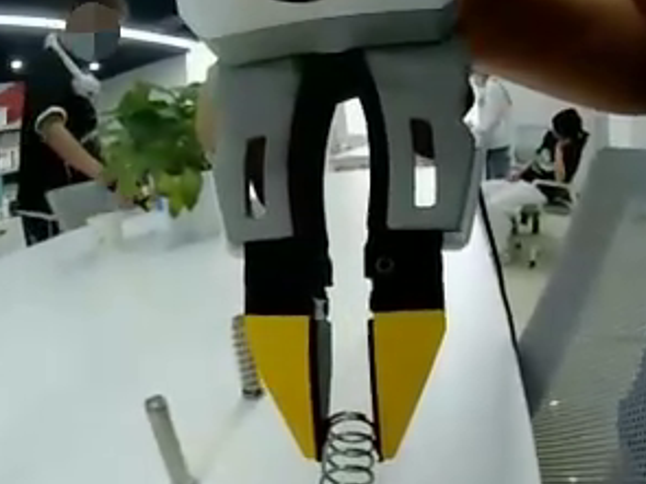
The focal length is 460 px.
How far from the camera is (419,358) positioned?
12.3 centimetres

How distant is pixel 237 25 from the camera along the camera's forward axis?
12.0cm

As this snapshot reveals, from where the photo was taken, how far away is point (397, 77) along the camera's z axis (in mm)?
134

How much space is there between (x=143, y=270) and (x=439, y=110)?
65.2 centimetres

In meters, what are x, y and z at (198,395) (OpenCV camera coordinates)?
(-0.091, 0.108, 0.311)

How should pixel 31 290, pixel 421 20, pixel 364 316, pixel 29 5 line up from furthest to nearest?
pixel 29 5 → pixel 31 290 → pixel 364 316 → pixel 421 20

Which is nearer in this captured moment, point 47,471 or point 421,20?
point 421,20

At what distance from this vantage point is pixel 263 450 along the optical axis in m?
0.244

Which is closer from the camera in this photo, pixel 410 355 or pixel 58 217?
pixel 410 355

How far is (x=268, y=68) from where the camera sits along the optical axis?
0.466 feet

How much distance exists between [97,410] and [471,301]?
347 mm

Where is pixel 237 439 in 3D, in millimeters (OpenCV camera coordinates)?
(-53, 116, 256)

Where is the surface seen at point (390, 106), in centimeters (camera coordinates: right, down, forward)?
(2.0, -4.1, 13.4)

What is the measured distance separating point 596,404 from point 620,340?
3.8cm

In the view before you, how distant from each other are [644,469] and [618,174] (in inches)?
7.54

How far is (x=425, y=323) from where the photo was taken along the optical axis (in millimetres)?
123

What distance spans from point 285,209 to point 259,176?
0.014m

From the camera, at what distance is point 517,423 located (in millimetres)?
238

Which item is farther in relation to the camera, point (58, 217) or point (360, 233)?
point (58, 217)

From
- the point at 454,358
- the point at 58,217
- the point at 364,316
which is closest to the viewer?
the point at 454,358

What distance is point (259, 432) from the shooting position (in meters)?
0.262

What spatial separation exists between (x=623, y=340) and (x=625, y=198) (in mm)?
94

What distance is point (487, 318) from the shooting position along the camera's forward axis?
0.388 metres
